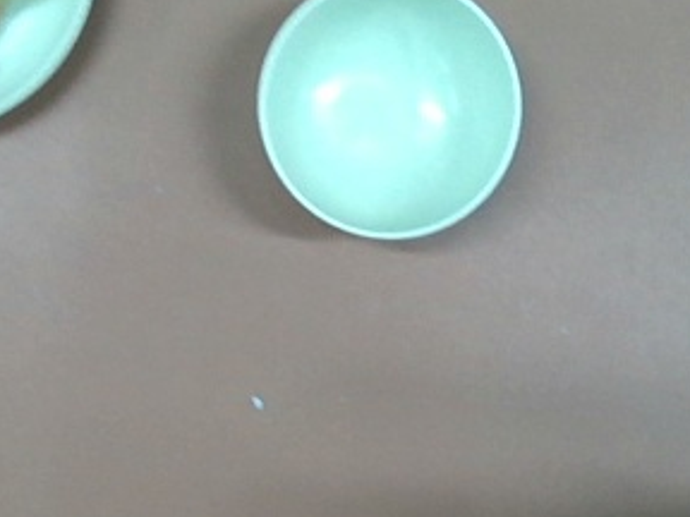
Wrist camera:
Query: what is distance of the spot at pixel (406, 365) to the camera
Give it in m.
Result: 0.550 m
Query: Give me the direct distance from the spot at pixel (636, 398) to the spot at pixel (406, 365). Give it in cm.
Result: 14.0 cm
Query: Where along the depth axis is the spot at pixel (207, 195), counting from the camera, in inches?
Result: 21.0 in
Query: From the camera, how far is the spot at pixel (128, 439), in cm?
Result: 52.5 cm
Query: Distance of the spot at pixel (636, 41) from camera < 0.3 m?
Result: no
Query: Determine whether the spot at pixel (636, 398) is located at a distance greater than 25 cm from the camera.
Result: yes
